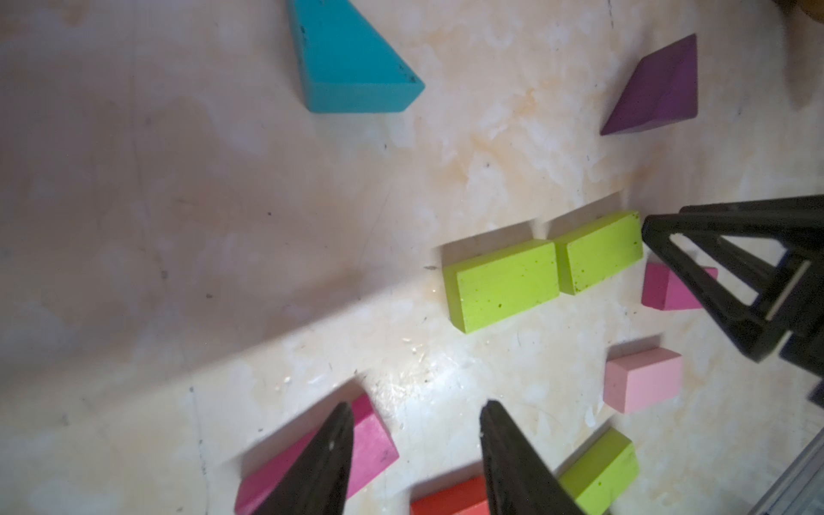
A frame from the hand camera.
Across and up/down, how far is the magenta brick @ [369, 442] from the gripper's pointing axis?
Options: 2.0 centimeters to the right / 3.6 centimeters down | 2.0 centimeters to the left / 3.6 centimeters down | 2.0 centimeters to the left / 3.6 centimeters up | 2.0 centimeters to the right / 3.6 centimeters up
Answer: 2.0 centimeters to the left / 3.6 centimeters down
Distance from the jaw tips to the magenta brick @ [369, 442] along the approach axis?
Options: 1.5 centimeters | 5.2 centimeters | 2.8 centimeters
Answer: 1.5 centimeters
